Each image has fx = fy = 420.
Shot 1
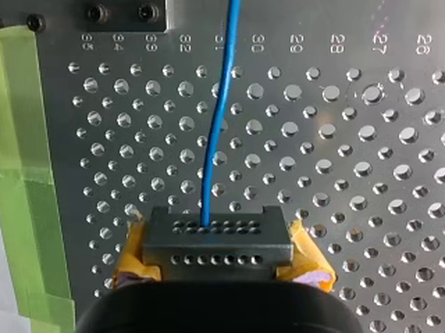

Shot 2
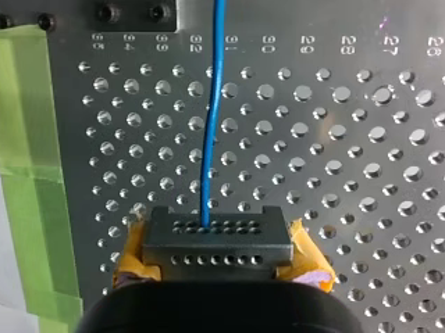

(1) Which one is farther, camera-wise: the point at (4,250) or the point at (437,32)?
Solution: point at (4,250)
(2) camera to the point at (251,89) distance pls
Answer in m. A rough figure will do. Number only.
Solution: 0.23
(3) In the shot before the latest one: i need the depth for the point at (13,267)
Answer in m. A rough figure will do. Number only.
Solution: 0.31
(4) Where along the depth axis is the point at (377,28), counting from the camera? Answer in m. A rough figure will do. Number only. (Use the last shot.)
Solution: 0.21
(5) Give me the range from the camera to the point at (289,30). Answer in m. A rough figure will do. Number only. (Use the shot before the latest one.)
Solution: 0.22
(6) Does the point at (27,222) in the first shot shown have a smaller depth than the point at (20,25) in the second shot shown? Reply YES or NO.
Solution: NO.
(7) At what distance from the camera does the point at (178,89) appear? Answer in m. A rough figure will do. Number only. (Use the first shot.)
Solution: 0.24
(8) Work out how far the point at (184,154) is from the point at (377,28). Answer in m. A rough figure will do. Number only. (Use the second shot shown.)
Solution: 0.12
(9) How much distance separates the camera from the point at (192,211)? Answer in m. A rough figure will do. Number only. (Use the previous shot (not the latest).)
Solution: 0.26
